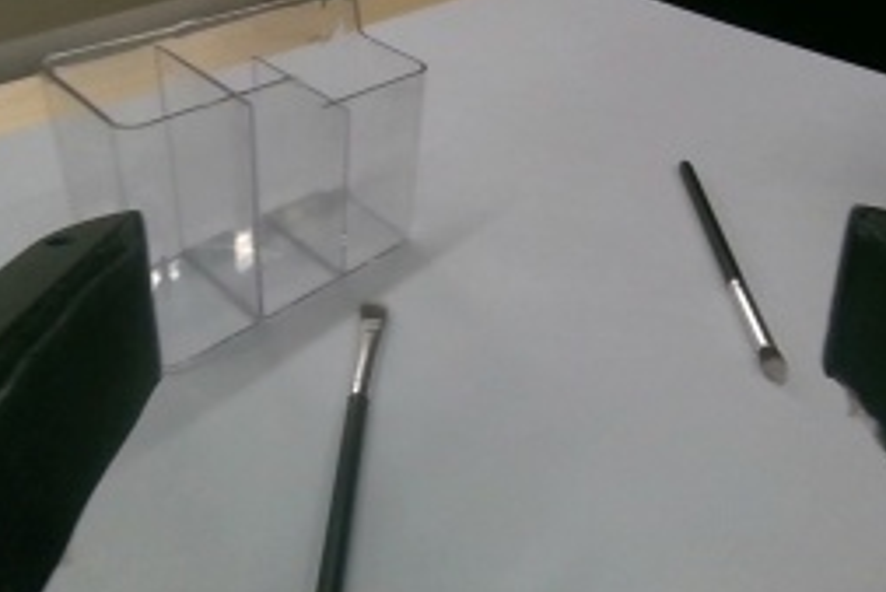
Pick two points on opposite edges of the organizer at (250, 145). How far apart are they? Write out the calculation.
True size ≈ 11.4 cm
Edges: (219, 14), (288, 304)
Size in pixels = sqrt((288 - 219)^2 + (304 - 14)^2) = 298 px
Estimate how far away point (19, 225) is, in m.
0.331
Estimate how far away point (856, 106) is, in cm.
49.6
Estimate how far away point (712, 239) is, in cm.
35.7
